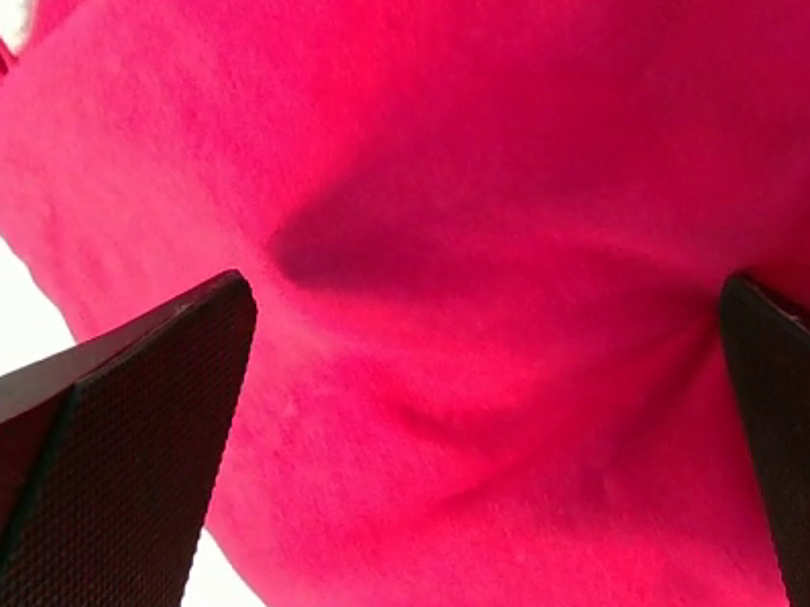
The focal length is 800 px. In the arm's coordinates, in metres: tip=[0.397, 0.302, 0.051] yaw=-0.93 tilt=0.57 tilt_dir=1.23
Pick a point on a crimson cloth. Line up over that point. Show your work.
Crimson cloth: pixel (485, 25)
Where the gripper would land: (480, 284)
Offset right in the picture ≈ 0.004 m
Offset up in the picture ≈ 0.051 m
Picture right, in the arm's axes = (cos(yaw), sin(yaw)) = (cos(-0.93), sin(-0.93)) = (0.598, -0.802)
Picture up, in the arm's axes = (-sin(yaw), cos(yaw)) = (0.802, 0.598)
Move = offset right × picture right + offset up × picture up = 0.004 × (0.598, -0.802) + 0.051 × (0.802, 0.598) = (0.043, 0.027) m
New position = tip + move = (0.397, 0.302) + (0.043, 0.027) = (0.440, 0.329) m
Distance to move = √(0.043² + 0.027²) = 0.051 m
Lined up before moving (within 0.02 m)? 0.051 ≥ 0.02, so no
